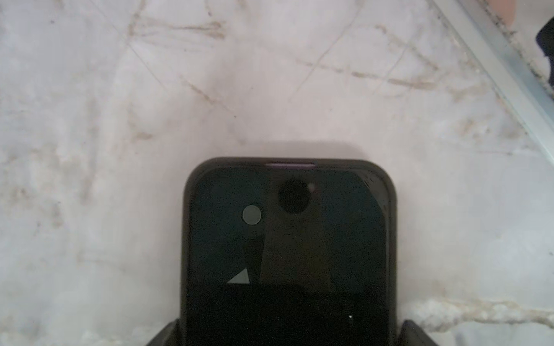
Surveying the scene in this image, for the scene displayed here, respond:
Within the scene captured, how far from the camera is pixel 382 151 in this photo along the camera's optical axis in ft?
0.33

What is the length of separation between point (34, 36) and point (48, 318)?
4.17 inches

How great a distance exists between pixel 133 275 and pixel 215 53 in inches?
3.47

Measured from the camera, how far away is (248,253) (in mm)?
87

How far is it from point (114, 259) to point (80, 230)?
17mm

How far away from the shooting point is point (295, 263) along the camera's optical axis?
0.282 feet

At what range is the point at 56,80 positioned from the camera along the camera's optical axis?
4.40 inches

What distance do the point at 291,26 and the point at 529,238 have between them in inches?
4.77

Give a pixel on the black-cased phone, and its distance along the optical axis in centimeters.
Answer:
[287,239], 8.7 centimeters

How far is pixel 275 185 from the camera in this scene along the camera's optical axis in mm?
88

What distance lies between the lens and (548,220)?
92 mm

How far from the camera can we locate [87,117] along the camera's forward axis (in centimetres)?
10.9

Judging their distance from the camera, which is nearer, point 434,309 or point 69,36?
point 434,309

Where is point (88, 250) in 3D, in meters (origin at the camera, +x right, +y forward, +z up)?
(-0.073, 0.103, -0.029)

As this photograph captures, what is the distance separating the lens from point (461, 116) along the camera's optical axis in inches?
3.89

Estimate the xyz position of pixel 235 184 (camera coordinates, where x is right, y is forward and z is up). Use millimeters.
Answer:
(-14, 89, -4)

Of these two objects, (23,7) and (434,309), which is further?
(23,7)

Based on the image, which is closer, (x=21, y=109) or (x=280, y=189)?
(x=280, y=189)
